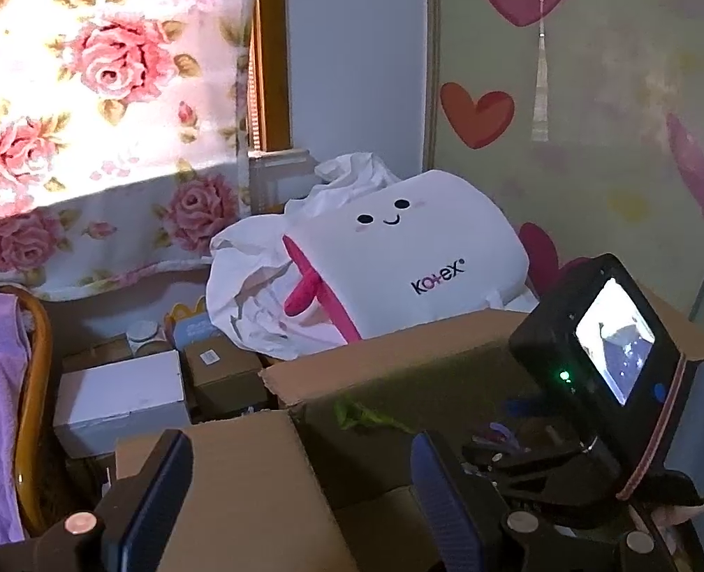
**Question:** Point column 260, row 86 is less than 120 cm from camera, true? Reply YES or NO.
**Answer:** YES

**Question:** Point column 591, row 251 is how far from the camera?
**Answer:** 75.3 cm

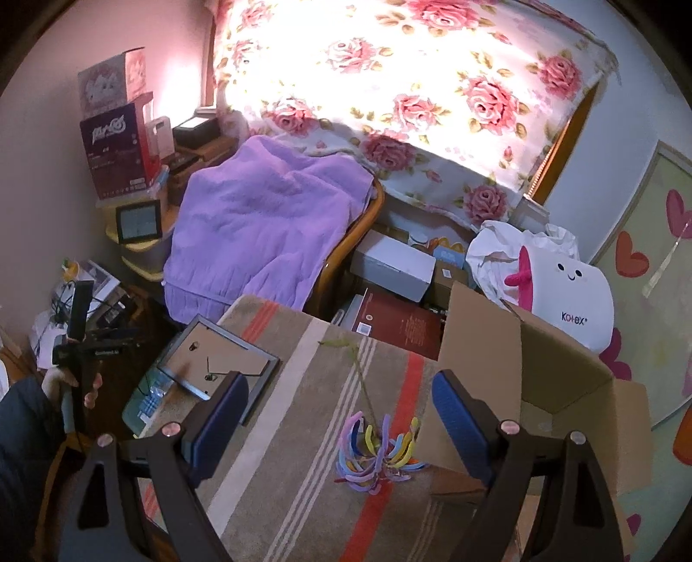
**Question:** The purple towel seen at column 260, row 225 is less than 50 cm from camera, true? Reply YES or NO.
**Answer:** NO

**Question:** The worktop seen at column 303, row 497 is how far from the camera?
**Answer:** 29.9 cm

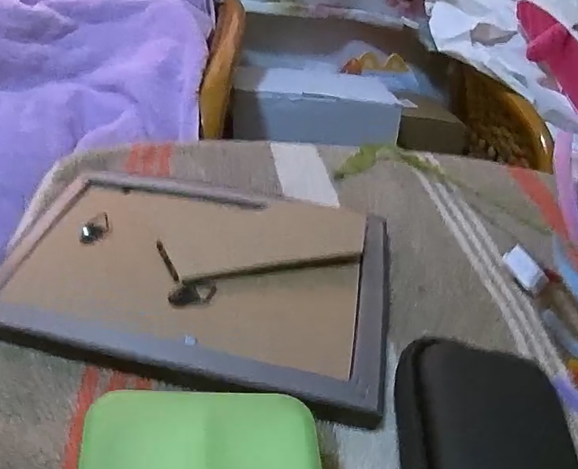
**Question:** Point column 227, row 282 is less than 41 cm from camera, true? Reply YES or NO.
**Answer:** YES

**Question:** Point column 349, row 16 is how far from the camera?
**Answer:** 93.3 cm

